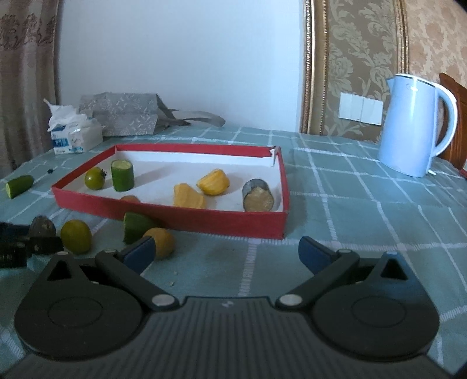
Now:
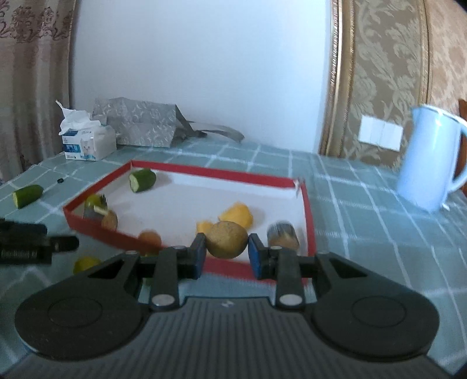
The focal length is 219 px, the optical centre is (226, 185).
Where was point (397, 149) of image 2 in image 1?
[379, 123]
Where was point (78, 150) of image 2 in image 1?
[66, 144]
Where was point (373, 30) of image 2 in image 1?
[346, 11]
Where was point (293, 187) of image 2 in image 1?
[270, 155]
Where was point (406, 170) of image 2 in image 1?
[386, 138]
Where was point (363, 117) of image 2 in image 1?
[342, 94]
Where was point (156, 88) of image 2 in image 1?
[139, 83]
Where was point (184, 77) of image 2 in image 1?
[165, 71]
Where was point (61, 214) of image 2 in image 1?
[51, 196]
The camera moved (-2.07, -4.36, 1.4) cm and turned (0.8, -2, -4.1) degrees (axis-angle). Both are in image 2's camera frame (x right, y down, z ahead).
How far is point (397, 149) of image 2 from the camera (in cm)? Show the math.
In image 1: (379, 123)
Lens distortion: too large to triangulate
Estimated depth ≈ 58.4 cm
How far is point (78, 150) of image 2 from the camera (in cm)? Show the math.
In image 1: (66, 144)
Lens distortion: too large to triangulate
Estimated depth ≈ 45.9 cm
